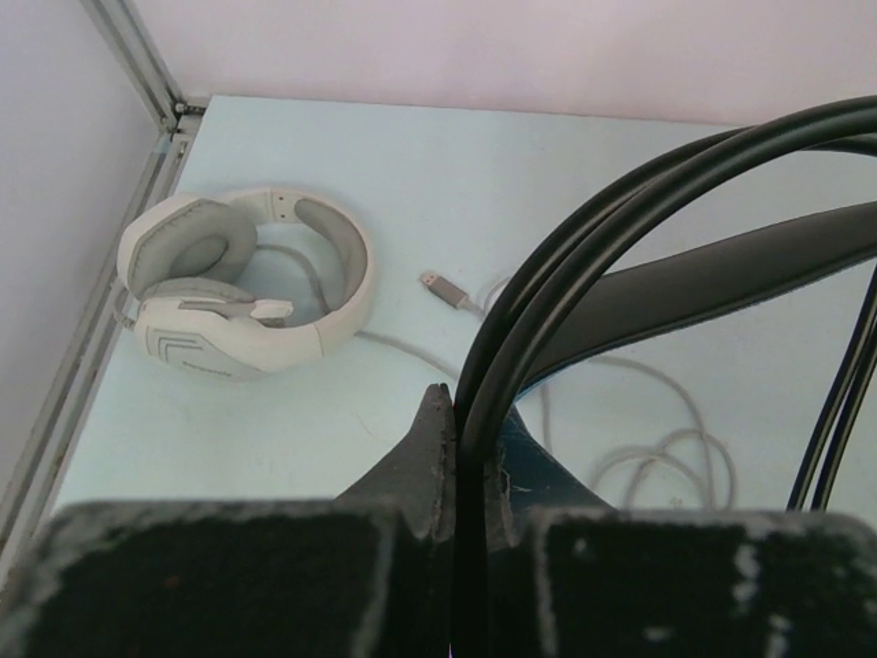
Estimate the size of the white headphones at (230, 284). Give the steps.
Actual size ≈ 19.7 cm
Edge pixels: (131, 292), (376, 274)
Size in pixels = √((376 − 131)² + (292 − 274)²) = 246 px
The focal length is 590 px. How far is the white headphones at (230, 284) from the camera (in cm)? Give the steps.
Distance = focal length × actual size ÷ size in pixels = 590 × 19.7 ÷ 246 = 47.2 cm
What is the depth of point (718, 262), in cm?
10.8
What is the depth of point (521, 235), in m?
0.598
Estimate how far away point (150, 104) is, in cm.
67.4
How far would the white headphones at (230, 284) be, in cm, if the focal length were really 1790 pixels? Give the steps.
Distance = focal length × actual size ÷ size in pixels = 1790 × 19.7 ÷ 246 = 143.3 cm
